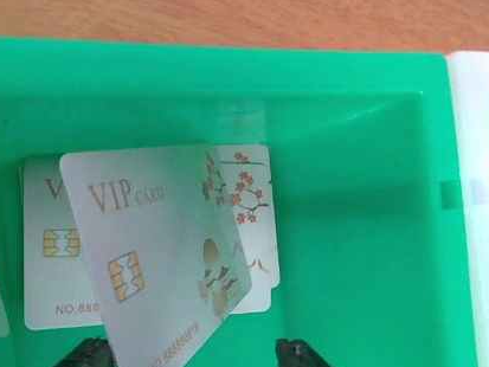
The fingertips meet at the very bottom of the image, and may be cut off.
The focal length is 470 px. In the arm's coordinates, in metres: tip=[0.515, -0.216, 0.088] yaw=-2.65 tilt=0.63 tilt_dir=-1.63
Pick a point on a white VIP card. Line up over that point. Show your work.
White VIP card: at (59, 300)
Spot straight below the gripper: (181, 355)
Gap right in the image ≈ -0.022 m
Gap up in the image ≈ 0.006 m
Image right, in the arm's axes = (cos(yaw), sin(yaw)) = (cos(-2.65), sin(-2.65)) = (-0.882, -0.472)
Image up, in the arm's axes = (-sin(yaw), cos(yaw)) = (0.472, -0.882)
Move = gap right · image right + gap up · image up = -0.022 · (-0.882, -0.472) + 0.006 · (0.472, -0.882) = (0.022, 0.005) m
New position = tip + move = (0.515, -0.216) + (0.022, 0.005) = (0.537, -0.211) m
Length of the move = √(0.022² + 0.005²) = 0.023 m
Already lined up (within 0.02 m)? 0.023 ≥ 0.02, so no
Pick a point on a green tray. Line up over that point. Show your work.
Green tray: at (354, 127)
Spot straight below the gripper: (181, 355)
Gap right in the image ≈ 0.054 m
Gap up in the image ≈ 0.058 m
Image right, in the arm's axes = (cos(yaw), sin(yaw)) = (cos(-2.65), sin(-2.65)) = (-0.882, -0.472)
Image up, in the arm's axes = (-sin(yaw), cos(yaw)) = (0.472, -0.882)
Move = gap right · image right + gap up · image up = 0.054 · (-0.882, -0.472) + 0.058 · (0.472, -0.882) = (-0.020, -0.077) m
New position = tip + move = (0.515, -0.216) + (-0.020, -0.077) = (0.495, -0.293) m
Length of the move = √((-0.020)² + (-0.077)²) = 0.080 m
Already lined up (within 0.02 m)? 0.080 ≥ 0.02, so no
